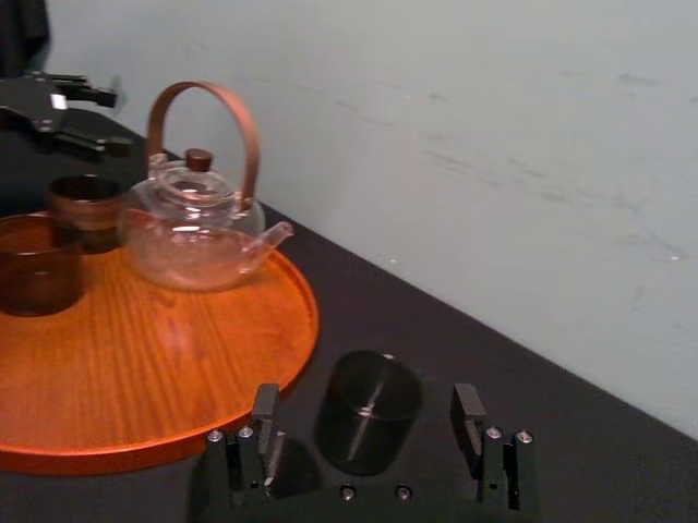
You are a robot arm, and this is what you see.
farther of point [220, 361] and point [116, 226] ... point [116, 226]
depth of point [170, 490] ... 25.4 cm
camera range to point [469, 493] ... 31.0 cm
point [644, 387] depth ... 46.5 cm
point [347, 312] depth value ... 47.3 cm
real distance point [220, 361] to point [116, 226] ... 19.1 cm
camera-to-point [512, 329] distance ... 52.7 cm
